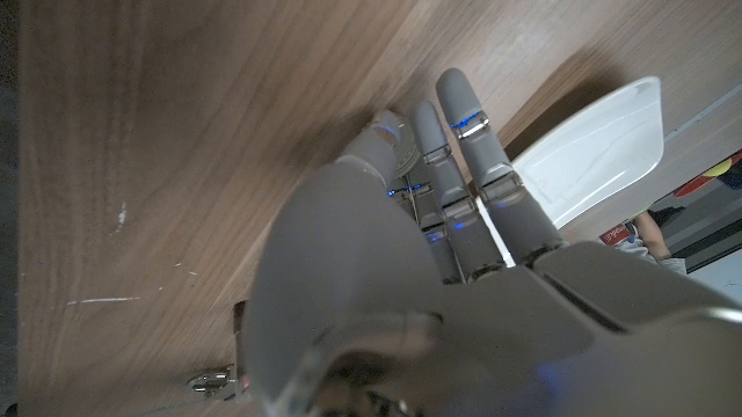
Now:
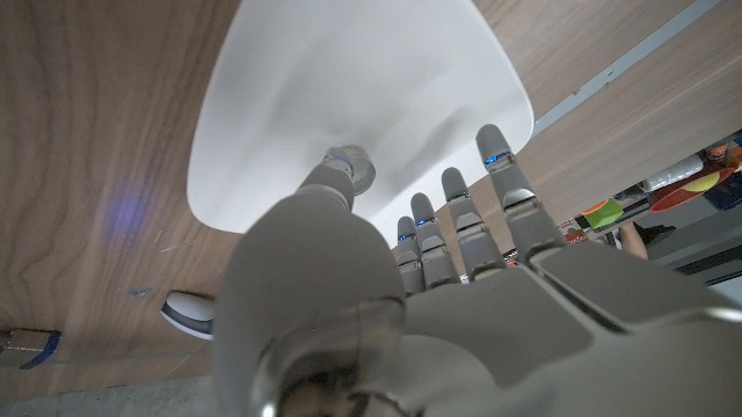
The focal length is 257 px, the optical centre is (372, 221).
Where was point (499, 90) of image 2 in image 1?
[648, 142]
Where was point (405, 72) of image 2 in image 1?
[601, 141]
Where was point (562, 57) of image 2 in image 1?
[677, 111]
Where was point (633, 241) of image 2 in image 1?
[648, 225]
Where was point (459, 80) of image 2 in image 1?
[628, 140]
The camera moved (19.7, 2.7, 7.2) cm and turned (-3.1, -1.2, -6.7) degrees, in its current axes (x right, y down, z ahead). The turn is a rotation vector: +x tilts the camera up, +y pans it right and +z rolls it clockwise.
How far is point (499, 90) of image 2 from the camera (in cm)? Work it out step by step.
In image 1: (648, 142)
Lens distortion: small, but non-square pixels can throw off triangulation
Estimated depth ~ 16.8 cm
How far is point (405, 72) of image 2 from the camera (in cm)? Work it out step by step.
In image 1: (601, 141)
Lens distortion: small, but non-square pixels can throw off triangulation
Estimated depth ~ 14.9 cm
